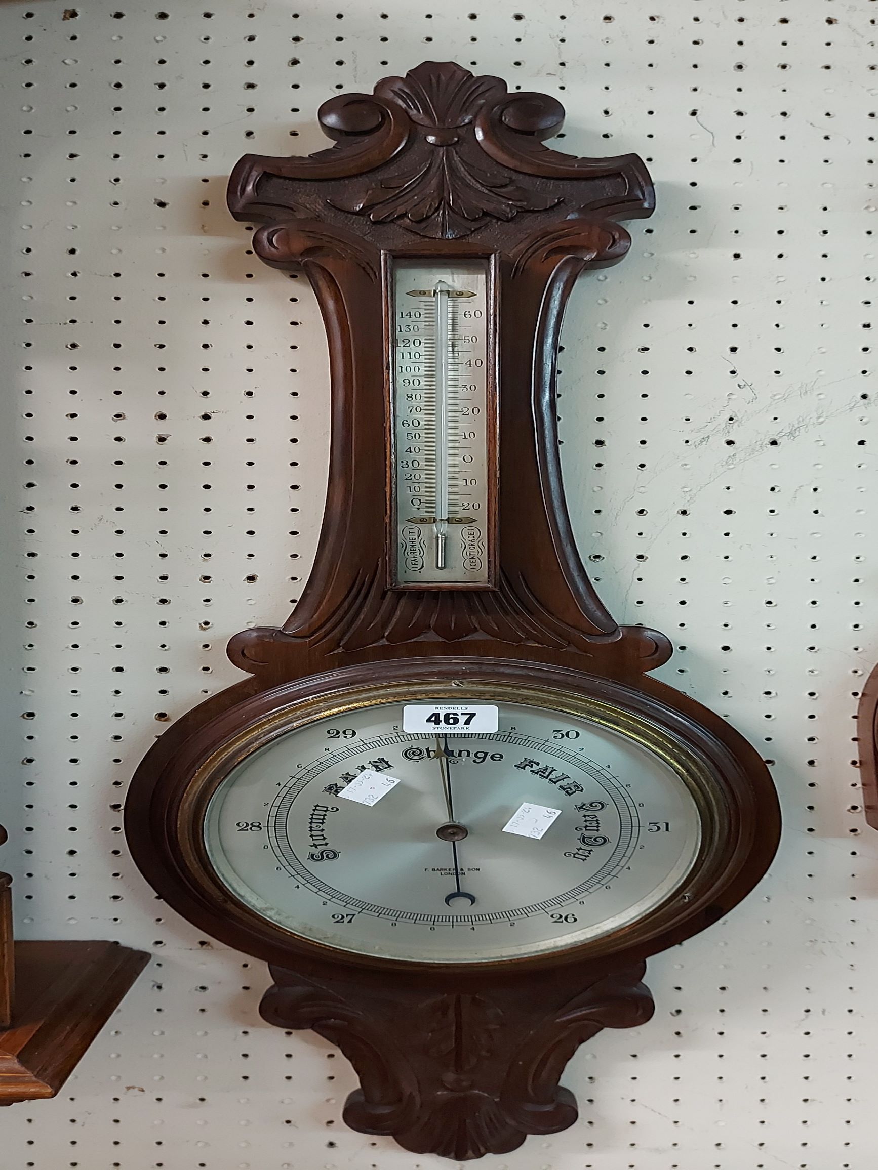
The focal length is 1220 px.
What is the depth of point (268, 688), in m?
0.546
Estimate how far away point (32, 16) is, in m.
0.558
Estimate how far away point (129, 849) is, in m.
0.564
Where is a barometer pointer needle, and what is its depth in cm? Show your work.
Location: (452, 825)
Edge pixels: (438, 736), (459, 896)
Size in the image = √((459 − 438)² + (896 − 736)²) = 161 px
Real size ≈ 7.2 cm
Depth = focal length × real size / size in the image = 1220 × 7.2 / 161 = 54.6 cm
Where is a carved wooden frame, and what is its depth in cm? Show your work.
Location: (371, 627)
Edge pixels: (429, 62), (453, 1152)
Size in the image = √((453 − 429)² + (1152 − 62)²) = 1090 px
Real size ≈ 48.3 cm
Depth = focal length × real size / size in the image = 1220 × 48.3 / 1090 = 54.1 cm
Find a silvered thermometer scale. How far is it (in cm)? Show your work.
Location: (443, 424)
Edge pixels: (440, 262), (443, 585)
Size in the image = √((443 − 440)² + (585 − 262)²) = 323 px
Real size ≈ 14.1 cm
Depth = focal length × real size / size in the image = 1220 × 14.1 / 323 = 53.3 cm
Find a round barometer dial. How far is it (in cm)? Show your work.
Location: (459, 827)
Edge pixels: (203, 841), (702, 820)
Size in the image = √((702 − 203)² + (841 − 820)²) = 499 px
Real size ≈ 22.2 cm
Depth = focal length × real size / size in the image = 1220 × 22.2 / 499 = 54.3 cm
